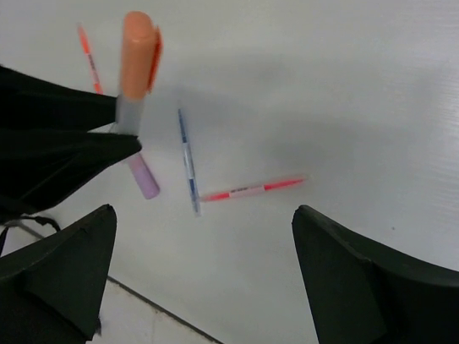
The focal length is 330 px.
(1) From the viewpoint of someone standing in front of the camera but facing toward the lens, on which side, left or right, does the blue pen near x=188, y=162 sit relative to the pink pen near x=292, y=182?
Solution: Right.
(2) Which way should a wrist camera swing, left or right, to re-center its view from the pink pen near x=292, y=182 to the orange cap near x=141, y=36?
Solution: Left.
